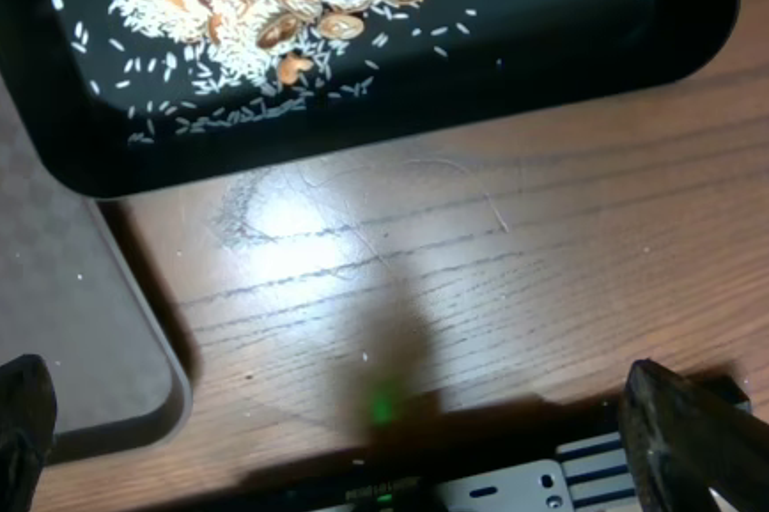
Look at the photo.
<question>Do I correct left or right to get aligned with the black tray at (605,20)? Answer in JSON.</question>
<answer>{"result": "right"}</answer>
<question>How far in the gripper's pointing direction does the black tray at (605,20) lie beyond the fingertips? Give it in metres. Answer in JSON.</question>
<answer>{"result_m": 0.179}</answer>
